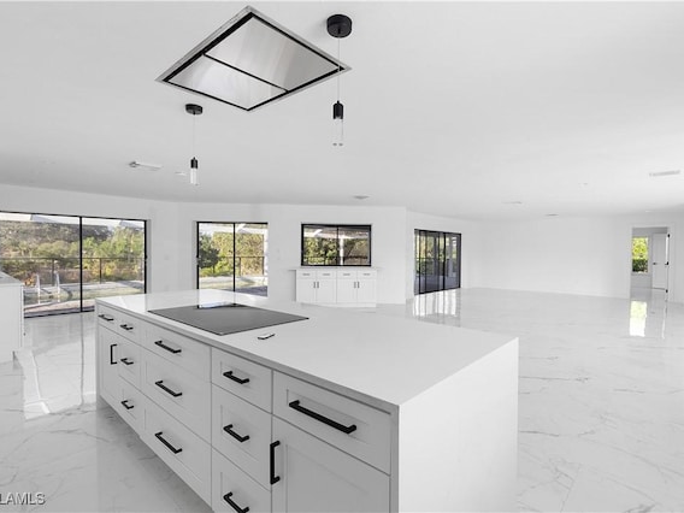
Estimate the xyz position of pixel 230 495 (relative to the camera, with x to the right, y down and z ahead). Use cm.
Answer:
(-46, 99, 149)

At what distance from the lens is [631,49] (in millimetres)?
1728

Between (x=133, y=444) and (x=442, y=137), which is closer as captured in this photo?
(x=133, y=444)

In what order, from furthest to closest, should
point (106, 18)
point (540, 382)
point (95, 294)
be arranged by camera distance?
point (95, 294) → point (540, 382) → point (106, 18)

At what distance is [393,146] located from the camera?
350 centimetres

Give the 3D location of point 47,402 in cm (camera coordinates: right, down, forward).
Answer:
(-239, 119, 295)

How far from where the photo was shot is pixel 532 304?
27.5 feet

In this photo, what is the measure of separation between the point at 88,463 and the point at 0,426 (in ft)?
3.30

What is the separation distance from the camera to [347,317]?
7.09ft

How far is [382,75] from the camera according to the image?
2046 mm

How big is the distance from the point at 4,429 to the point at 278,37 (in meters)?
3.15

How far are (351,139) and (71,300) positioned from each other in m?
7.23

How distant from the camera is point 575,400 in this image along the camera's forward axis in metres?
3.01

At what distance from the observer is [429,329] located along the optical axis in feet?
6.06

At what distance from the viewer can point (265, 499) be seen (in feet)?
4.40

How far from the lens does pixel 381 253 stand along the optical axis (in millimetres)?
8542

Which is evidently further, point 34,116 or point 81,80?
point 34,116

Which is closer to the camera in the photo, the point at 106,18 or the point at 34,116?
the point at 106,18

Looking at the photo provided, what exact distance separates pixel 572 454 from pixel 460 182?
12.5 ft

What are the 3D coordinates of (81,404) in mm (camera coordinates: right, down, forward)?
(-2106, 1192, 2931)

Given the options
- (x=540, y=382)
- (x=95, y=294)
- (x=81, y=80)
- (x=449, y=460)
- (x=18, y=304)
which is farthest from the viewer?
(x=95, y=294)

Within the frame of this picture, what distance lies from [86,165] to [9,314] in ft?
6.31

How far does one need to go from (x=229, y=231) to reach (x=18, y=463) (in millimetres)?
6737
